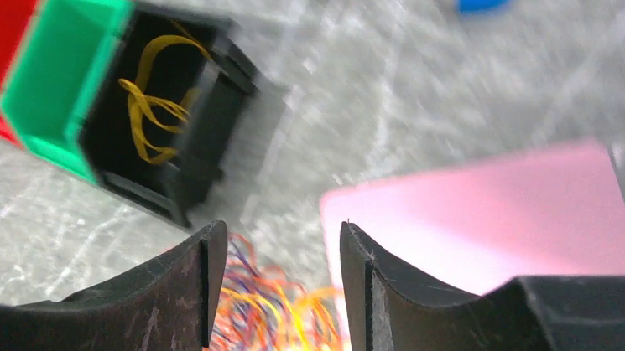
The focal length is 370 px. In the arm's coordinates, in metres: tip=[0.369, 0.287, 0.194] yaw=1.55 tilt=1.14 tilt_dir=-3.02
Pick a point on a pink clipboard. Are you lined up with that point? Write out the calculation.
Pink clipboard: pixel (518, 214)
Spot straight below the gripper: (353, 254)
Gap right in the image ≈ 0.127 m
Gap up in the image ≈ 0.027 m
Image right, in the arm's axes = (cos(yaw), sin(yaw)) = (cos(1.55), sin(1.55)) = (0.021, 1.000)
Image up, in the arm's axes = (-sin(yaw), cos(yaw)) = (-1.000, 0.021)
Move = gap right × image right + gap up × image up = 0.127 × (0.021, 1.000) + 0.027 × (-1.000, 0.021) = (-0.024, 0.128) m
Target = tip + move = (0.369, 0.287) + (-0.024, 0.128) = (0.345, 0.415) m
Length of the move = √((-0.024)² + 0.128²) = 0.130 m
Lined up (within 0.02 m)? 0.130 ≥ 0.02, so no
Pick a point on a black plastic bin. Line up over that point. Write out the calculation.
Black plastic bin: pixel (168, 187)
Spot straight below the gripper: (353, 254)
Gap right in the image ≈ -0.138 m
Gap up in the image ≈ 0.053 m
Image right, in the arm's axes = (cos(yaw), sin(yaw)) = (cos(1.55), sin(1.55)) = (0.021, 1.000)
Image up, in the arm's axes = (-sin(yaw), cos(yaw)) = (-1.000, 0.021)
Move = gap right × image right + gap up × image up = -0.138 × (0.021, 1.000) + 0.053 × (-1.000, 0.021) = (-0.056, -0.137) m
Target = tip + move = (0.369, 0.287) + (-0.056, -0.137) = (0.313, 0.150) m
Length of the move = √((-0.056)² + (-0.137)²) = 0.148 m
Already lined up (within 0.02 m)? 0.148 ≥ 0.02, so no
